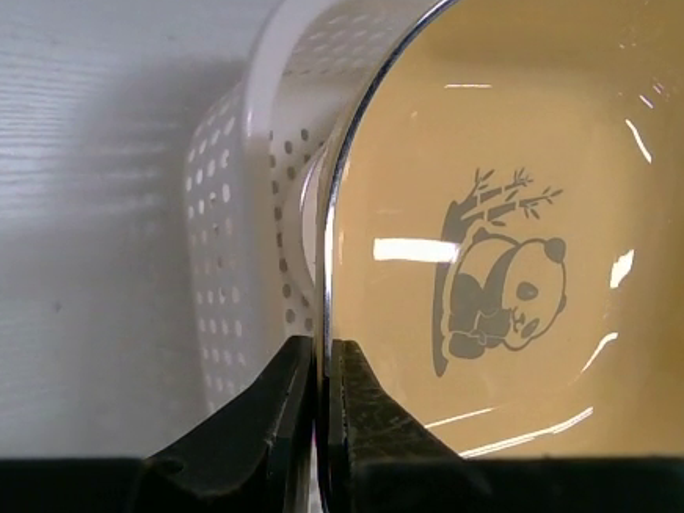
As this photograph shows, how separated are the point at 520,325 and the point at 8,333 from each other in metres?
0.162

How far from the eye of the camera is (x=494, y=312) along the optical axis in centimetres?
17.2

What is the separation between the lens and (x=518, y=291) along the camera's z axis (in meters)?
0.173

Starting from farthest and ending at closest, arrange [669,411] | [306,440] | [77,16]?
[77,16]
[669,411]
[306,440]

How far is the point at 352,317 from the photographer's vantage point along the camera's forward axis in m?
0.153

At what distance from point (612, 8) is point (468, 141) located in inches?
1.67

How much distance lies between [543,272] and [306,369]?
86 mm

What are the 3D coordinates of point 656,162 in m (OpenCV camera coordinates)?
(0.089, -0.027, 0.174)

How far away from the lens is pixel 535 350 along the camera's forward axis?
18.2cm

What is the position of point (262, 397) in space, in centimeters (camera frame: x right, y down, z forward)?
(-1.3, 2.4, 10.1)

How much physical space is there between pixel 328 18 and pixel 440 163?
7.1cm

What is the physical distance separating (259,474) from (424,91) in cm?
9.8

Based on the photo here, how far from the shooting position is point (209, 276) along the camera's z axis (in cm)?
21.9

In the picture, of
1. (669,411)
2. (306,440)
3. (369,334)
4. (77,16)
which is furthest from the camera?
(77,16)

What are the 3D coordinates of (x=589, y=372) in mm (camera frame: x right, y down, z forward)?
(78, 37, 192)

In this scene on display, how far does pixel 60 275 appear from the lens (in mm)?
210

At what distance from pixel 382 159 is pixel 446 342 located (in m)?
0.058

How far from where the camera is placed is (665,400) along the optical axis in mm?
189

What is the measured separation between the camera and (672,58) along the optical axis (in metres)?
0.154

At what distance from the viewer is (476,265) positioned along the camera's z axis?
0.541 feet

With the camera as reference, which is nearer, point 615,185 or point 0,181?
point 615,185

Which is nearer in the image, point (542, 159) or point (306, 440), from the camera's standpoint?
point (306, 440)

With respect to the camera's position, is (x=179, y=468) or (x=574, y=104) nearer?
(x=179, y=468)
